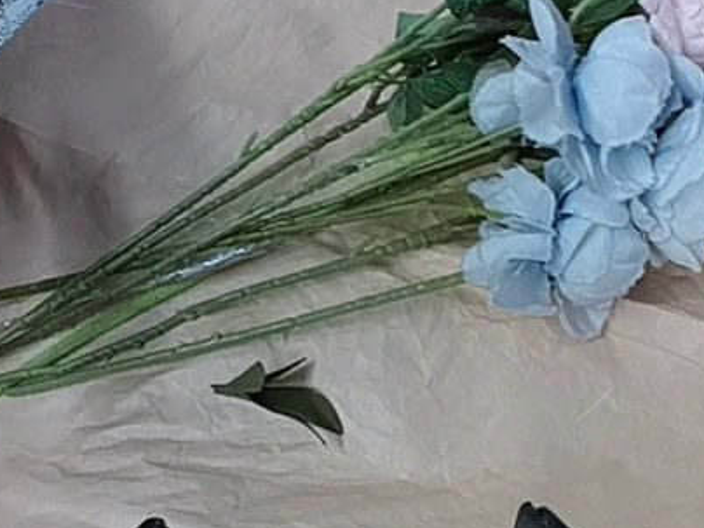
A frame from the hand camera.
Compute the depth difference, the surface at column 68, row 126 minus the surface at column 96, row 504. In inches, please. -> roughly 4.2 inches
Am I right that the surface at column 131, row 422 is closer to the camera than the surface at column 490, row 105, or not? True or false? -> false
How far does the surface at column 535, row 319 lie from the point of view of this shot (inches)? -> roughly 9.5 inches
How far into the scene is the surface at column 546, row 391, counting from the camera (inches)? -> roughly 8.9 inches
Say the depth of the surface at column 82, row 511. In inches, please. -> roughly 8.3 inches
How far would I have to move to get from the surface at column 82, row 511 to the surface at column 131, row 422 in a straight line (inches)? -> roughly 2.0 inches
